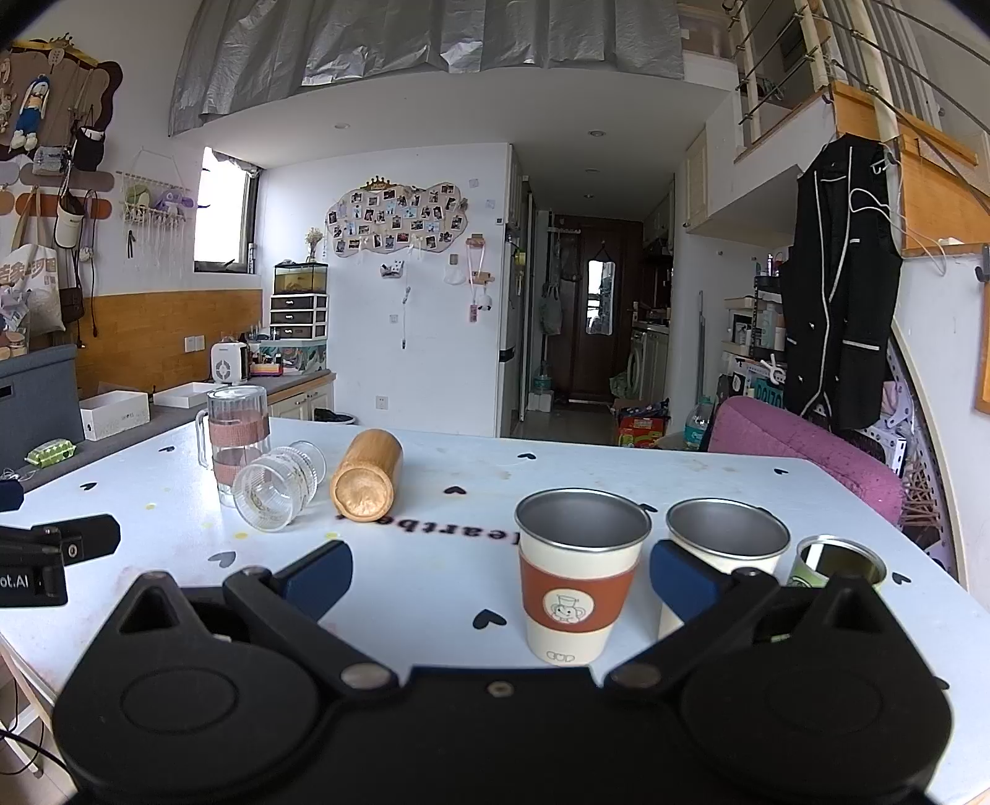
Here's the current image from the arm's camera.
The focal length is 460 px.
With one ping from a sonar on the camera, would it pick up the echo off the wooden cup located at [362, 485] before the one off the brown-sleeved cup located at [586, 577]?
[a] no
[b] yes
a
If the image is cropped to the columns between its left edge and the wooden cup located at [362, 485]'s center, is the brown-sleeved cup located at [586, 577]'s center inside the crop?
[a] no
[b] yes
a
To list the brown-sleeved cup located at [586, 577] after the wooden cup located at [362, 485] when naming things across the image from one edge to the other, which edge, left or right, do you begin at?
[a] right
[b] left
b
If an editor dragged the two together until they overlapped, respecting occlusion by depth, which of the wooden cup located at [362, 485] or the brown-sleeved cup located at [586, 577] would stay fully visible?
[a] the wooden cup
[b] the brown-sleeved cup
b
